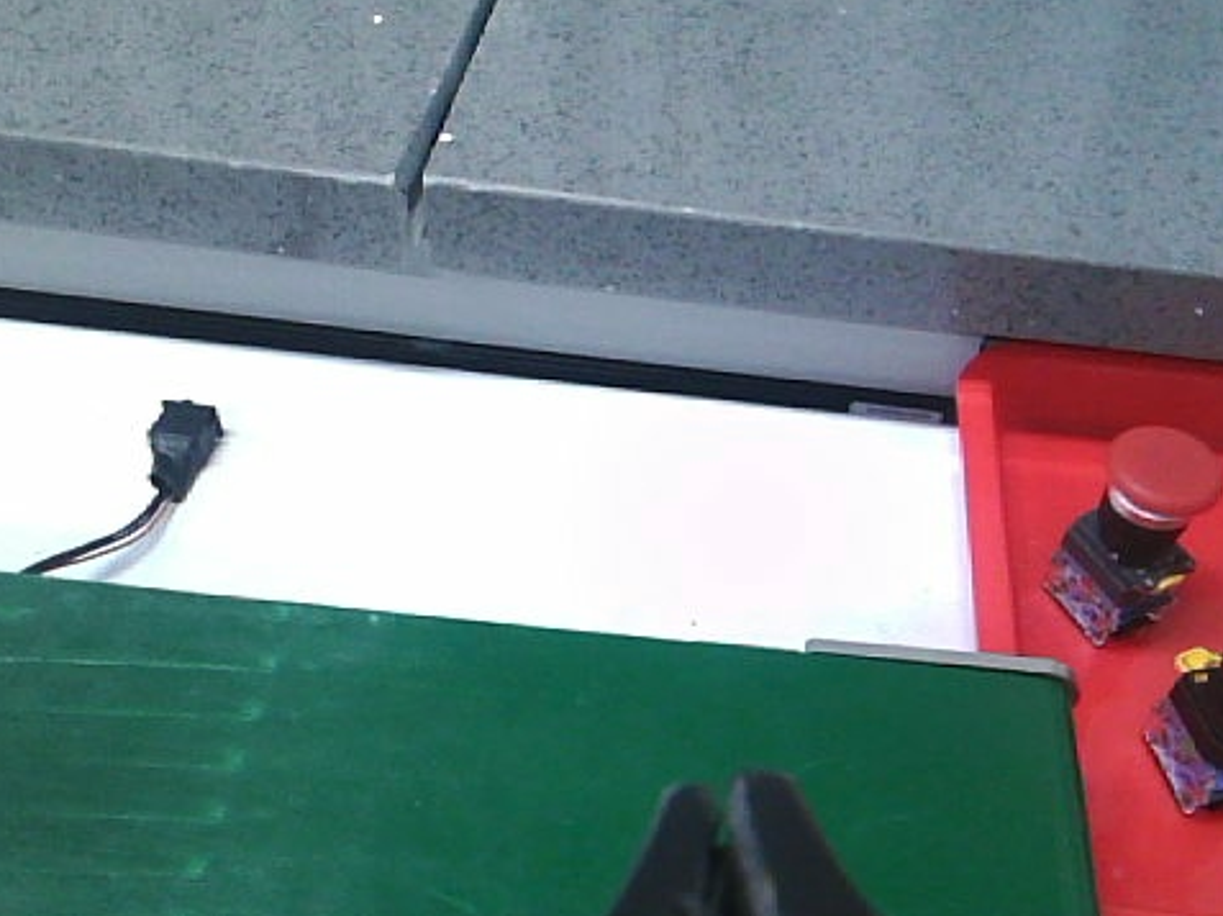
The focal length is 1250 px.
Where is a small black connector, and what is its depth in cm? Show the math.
Pixel: (185, 434)
Edges: (157, 489), (199, 404)
Apparent size = √((199 − 157)² + (489 − 404)²) = 95 px
True size ≈ 3.8 cm
Depth = focal length × true size ÷ apparent size = 1250 × 3.8 ÷ 95 = 50.0 cm
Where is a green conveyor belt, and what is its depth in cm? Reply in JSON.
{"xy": [252, 865], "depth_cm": 30.8}
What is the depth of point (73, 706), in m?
0.333
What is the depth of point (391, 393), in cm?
51.8
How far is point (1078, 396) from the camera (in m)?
0.506
